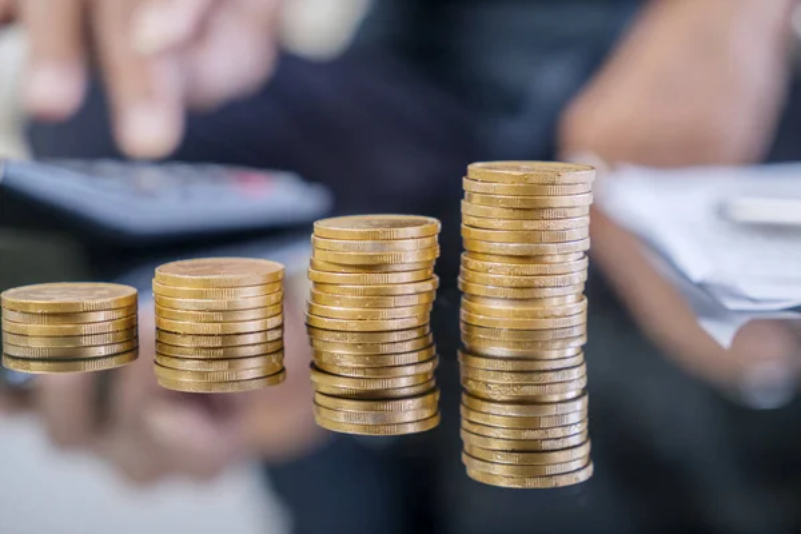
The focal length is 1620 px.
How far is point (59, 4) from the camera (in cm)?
82.2
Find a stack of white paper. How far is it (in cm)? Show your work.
Location: (717, 236)
Opposite edges: (613, 172), (800, 287)
Apparent span = sqrt((800 - 613)**2 + (287 - 172)**2) = 220 px
Actual span ~ 9.0 cm
Distance = focal length * actual span / apparent span = 1620 * 9.0 / 220 = 66.3 cm
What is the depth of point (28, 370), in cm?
51.6
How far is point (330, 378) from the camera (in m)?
0.501
